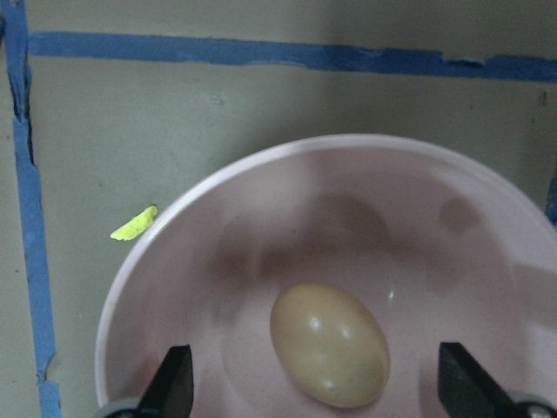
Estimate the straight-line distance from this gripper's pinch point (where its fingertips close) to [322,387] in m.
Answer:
0.017

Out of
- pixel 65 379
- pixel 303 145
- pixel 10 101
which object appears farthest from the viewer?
pixel 65 379

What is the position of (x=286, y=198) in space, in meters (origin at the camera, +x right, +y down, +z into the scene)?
(0.002, -0.005, 0.160)

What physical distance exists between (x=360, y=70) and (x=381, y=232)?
69mm

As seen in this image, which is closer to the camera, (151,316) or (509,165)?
(151,316)

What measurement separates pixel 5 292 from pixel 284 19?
17.5 cm

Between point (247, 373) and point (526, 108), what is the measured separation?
0.171 meters

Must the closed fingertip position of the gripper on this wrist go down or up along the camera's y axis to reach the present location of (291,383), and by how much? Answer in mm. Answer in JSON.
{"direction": "down", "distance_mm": 23}

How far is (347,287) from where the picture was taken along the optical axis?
0.606 feet

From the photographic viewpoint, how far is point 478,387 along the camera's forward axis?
0.116 meters

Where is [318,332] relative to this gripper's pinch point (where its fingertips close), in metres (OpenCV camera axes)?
(0.003, -0.009, 0.001)

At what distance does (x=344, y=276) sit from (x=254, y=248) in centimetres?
4.3

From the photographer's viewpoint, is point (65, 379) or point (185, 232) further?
point (65, 379)

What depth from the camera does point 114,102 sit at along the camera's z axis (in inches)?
6.67

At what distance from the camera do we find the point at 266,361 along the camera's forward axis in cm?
18.7

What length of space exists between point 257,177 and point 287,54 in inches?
2.41

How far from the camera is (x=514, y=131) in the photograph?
0.179 m

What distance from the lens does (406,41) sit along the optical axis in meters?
0.168

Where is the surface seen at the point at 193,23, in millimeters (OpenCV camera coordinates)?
(-35, -76, 163)

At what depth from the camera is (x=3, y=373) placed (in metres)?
0.197

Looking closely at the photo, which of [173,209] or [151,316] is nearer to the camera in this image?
[173,209]

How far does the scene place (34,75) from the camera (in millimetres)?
165

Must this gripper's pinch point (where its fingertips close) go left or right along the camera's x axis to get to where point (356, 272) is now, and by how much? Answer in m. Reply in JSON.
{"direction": "right", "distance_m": 0.022}

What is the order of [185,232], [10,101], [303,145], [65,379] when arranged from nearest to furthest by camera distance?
[303,145]
[185,232]
[10,101]
[65,379]

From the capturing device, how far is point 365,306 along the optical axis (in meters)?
0.185

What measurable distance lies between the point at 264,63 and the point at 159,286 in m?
0.099

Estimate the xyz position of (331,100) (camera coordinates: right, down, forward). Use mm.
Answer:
(21, -47, 172)
